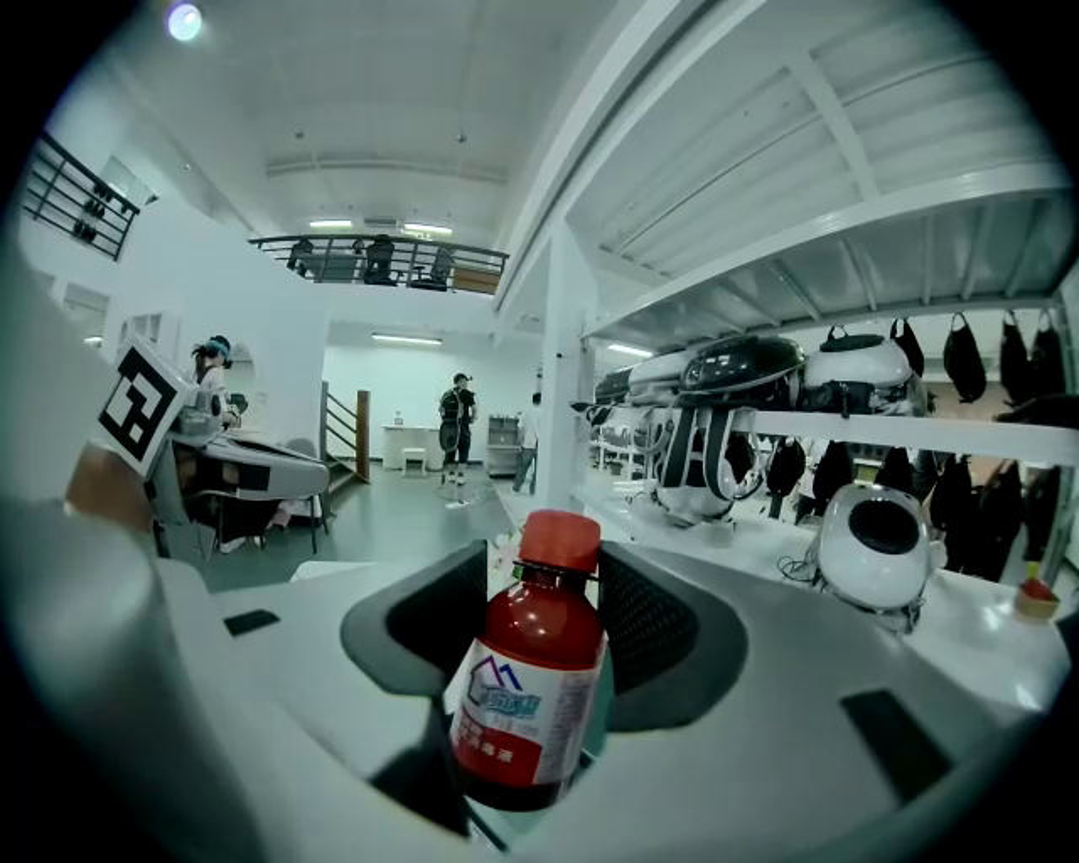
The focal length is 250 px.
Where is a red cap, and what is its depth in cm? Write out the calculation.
Location: (557, 538)
Endpoints: (525, 532), (598, 546)
Apparent size = sqrt((598 - 525)**2 + (546 - 532)**2) = 74 px
Physical size ~ 2.8 cm
Depth = focal length * physical size / apparent size = 250 * 2.8 / 74 = 9.5 cm
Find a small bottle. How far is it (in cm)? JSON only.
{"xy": [536, 654], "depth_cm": 7.0}
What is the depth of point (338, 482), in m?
2.61
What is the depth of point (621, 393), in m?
1.13
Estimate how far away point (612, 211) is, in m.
1.28
